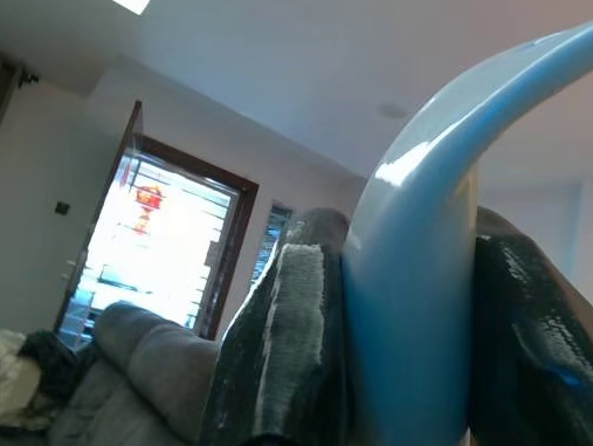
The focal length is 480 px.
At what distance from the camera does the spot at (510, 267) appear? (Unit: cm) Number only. 6.3
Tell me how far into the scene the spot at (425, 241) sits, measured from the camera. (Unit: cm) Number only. 6.3
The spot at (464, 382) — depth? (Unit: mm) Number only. 68
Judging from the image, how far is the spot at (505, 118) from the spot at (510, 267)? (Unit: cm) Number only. 2.0
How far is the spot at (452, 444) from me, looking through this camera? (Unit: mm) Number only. 70
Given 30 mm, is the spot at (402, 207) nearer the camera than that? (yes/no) no
